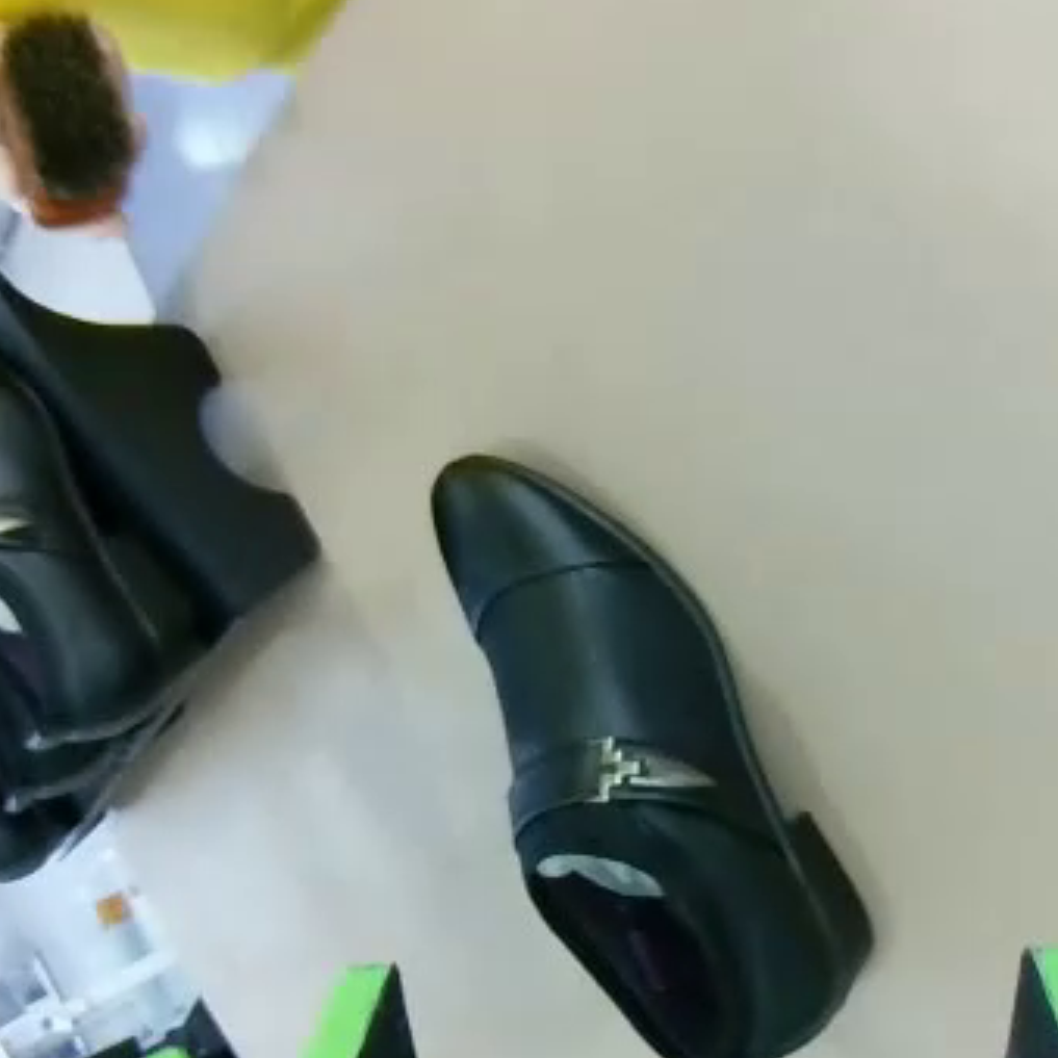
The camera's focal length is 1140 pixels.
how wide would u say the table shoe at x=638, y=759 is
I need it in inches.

A grasp on the table shoe at x=638, y=759 requires a jaw opening of about 3.9 in.

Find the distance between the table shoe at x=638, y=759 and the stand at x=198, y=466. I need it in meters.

The real-world distance between the table shoe at x=638, y=759 and the stand at x=198, y=466 is approximately 0.309 m.

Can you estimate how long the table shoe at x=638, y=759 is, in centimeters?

From one end to the other, the table shoe at x=638, y=759 is roughly 27.3 cm.

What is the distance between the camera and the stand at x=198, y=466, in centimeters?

The camera is separated from the stand at x=198, y=466 by 54.5 cm.

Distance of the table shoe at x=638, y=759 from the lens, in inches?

The range from the camera to the table shoe at x=638, y=759 is 15.8 in.

